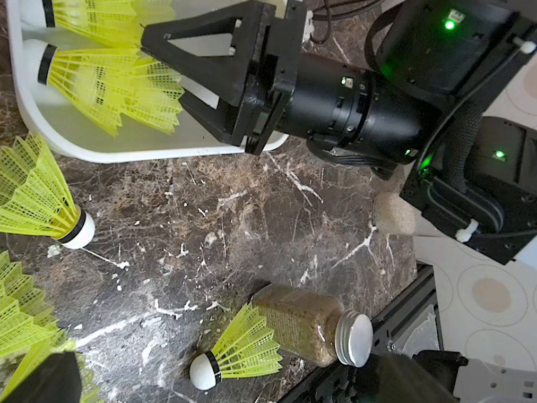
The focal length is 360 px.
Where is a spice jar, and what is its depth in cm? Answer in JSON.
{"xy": [322, 332], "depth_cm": 31.8}
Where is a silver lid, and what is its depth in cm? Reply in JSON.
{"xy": [354, 332], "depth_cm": 30.8}
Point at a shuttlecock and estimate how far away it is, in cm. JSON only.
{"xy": [244, 354], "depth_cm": 32.2}
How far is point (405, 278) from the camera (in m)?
0.635
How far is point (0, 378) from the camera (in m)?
0.235
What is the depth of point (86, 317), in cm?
27.2
